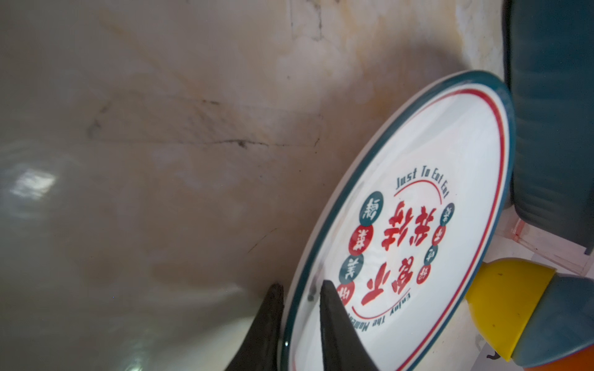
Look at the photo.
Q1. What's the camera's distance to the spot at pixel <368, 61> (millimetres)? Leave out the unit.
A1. 86

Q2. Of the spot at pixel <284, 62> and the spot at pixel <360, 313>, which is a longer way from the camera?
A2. spot at pixel <360, 313>

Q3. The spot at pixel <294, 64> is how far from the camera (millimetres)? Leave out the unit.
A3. 71

